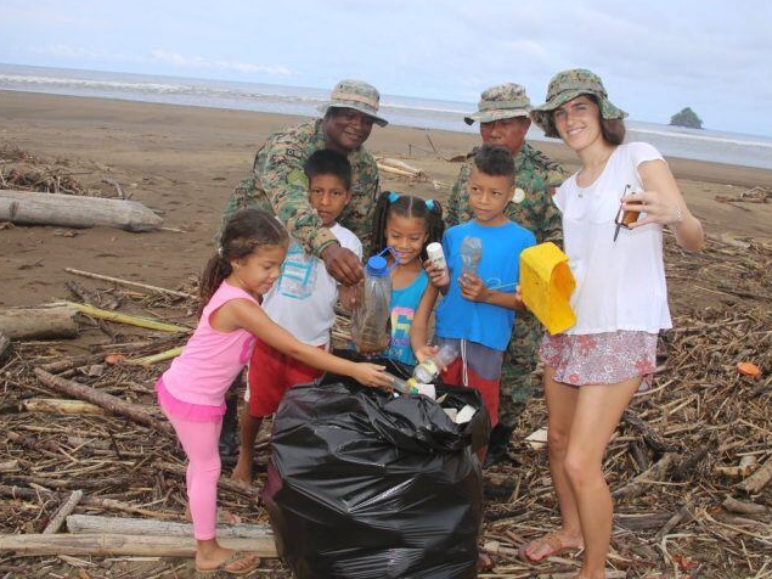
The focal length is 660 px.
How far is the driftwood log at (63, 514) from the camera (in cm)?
328.0
